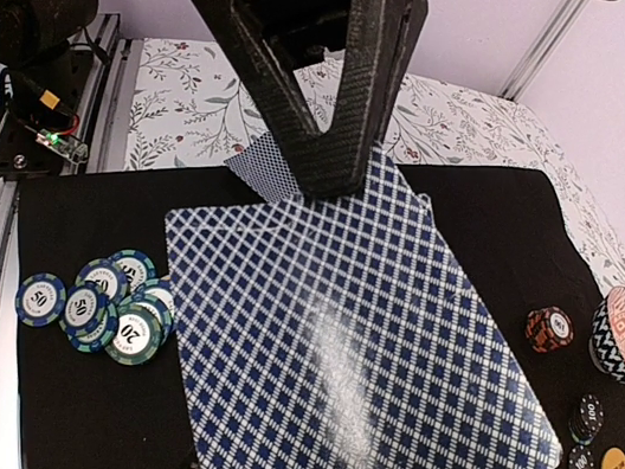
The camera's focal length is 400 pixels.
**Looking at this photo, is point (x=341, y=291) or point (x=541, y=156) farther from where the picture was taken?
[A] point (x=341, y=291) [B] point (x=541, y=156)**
B

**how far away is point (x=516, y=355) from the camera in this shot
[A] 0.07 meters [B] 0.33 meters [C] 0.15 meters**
B

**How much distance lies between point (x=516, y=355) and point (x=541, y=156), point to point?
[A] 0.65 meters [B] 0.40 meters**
B

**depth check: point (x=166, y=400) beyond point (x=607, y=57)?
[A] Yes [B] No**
B

